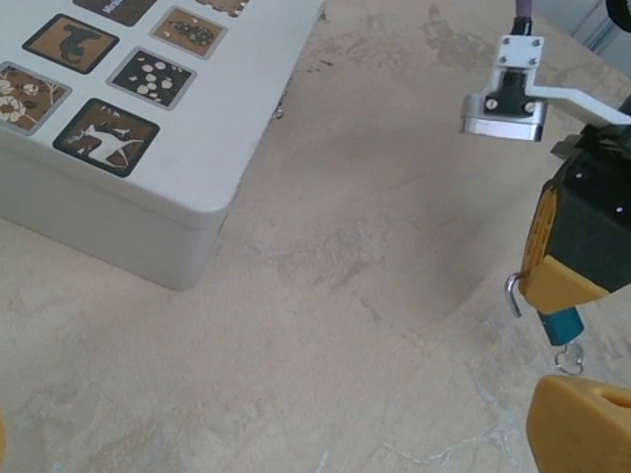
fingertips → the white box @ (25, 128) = 20.3 cm
